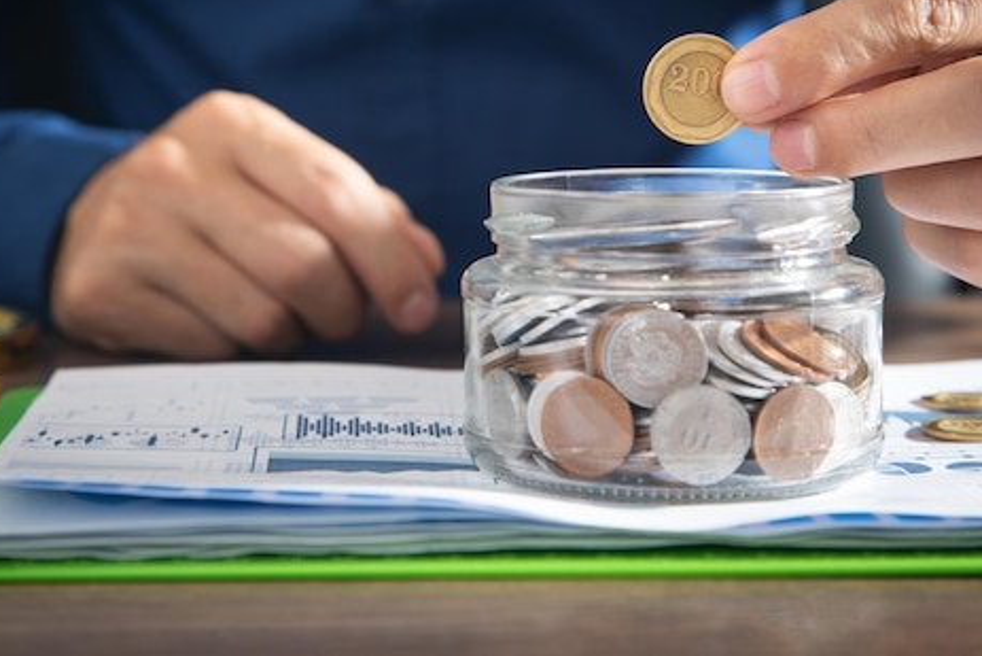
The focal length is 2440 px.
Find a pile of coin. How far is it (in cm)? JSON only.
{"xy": [667, 393], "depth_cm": 51.2}
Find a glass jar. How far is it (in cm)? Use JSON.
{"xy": [671, 336], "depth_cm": 51.4}
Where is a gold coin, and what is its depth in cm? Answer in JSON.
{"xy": [974, 429], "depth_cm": 56.9}
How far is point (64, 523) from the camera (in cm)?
49.8
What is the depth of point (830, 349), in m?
0.528
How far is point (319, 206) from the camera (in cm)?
75.0
